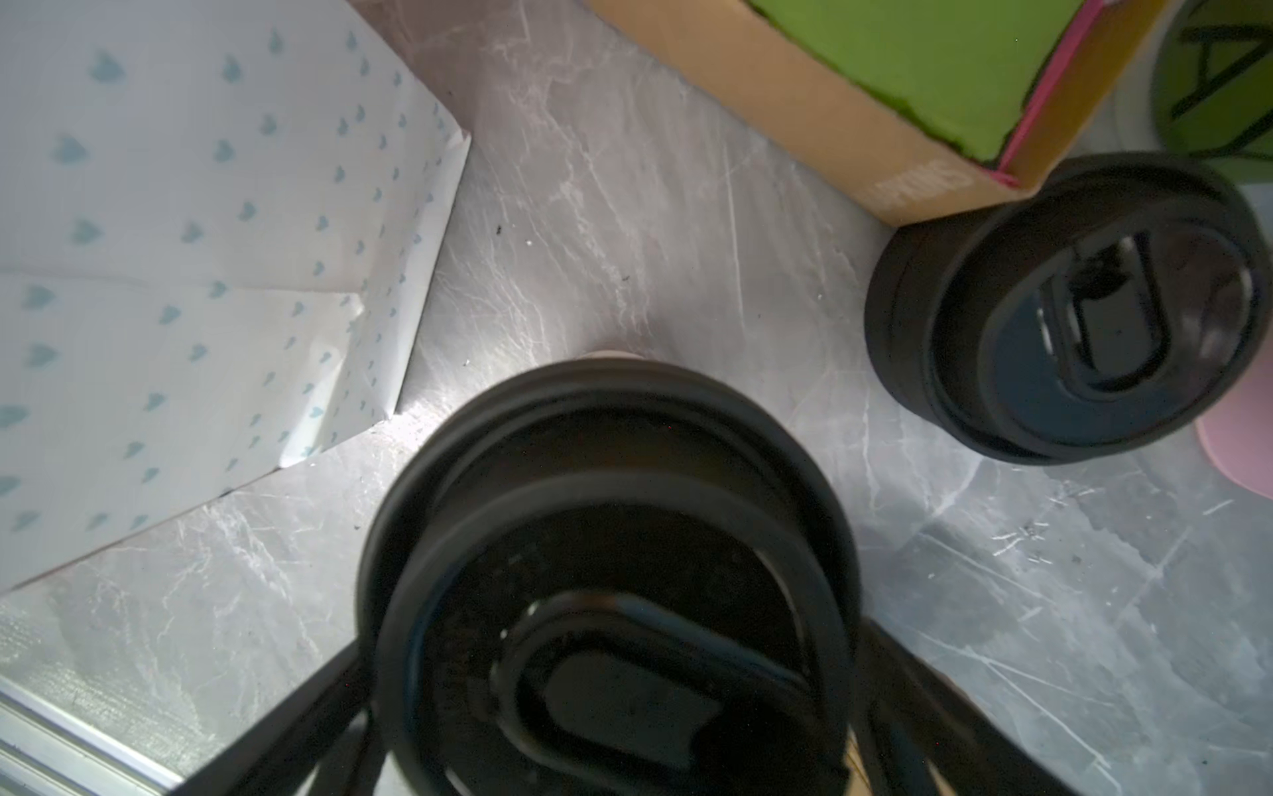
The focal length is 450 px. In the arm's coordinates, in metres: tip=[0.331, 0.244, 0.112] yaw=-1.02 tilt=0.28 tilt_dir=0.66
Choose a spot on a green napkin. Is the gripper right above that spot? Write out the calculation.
Green napkin: pixel (948, 59)
Spot straight below the gripper: (632, 468)
Offset right in the picture ≈ 0.085 m
Offset up in the picture ≈ 0.127 m
Picture right, in the arm's axes = (cos(yaw), sin(yaw)) = (cos(-1.02), sin(-1.02)) = (0.523, -0.852)
Picture up, in the arm's axes = (-sin(yaw), cos(yaw)) = (0.852, 0.523)
Move = offset right · picture right + offset up · picture up = 0.085 · (0.523, -0.852) + 0.127 · (0.852, 0.523) = (0.153, -0.006) m
New position = tip + move = (0.331, 0.244) + (0.153, -0.006) = (0.484, 0.238) m
Length of the move = √(0.153² + (-0.006)²) = 0.153 m
Lined up (within 0.02 m)? 0.153 ≥ 0.02, so no
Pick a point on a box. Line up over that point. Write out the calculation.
Box: pixel (899, 172)
Spot straight below the gripper: (632, 468)
Offset right in the picture ≈ 0.079 m
Offset up in the picture ≈ 0.102 m
Picture right, in the arm's axes = (cos(yaw), sin(yaw)) = (cos(-1.02), sin(-1.02)) = (0.523, -0.852)
Picture up, in the arm's axes = (-sin(yaw), cos(yaw)) = (0.852, 0.523)
Move = offset right · picture right + offset up · picture up = 0.079 · (0.523, -0.852) + 0.102 · (0.852, 0.523) = (0.128, -0.014) m
New position = tip + move = (0.331, 0.244) + (0.128, -0.014) = (0.459, 0.230) m
Length of the move = √(0.128² + (-0.014)²) = 0.129 m
Already lined up (within 0.02 m)? 0.129 ≥ 0.02, so no
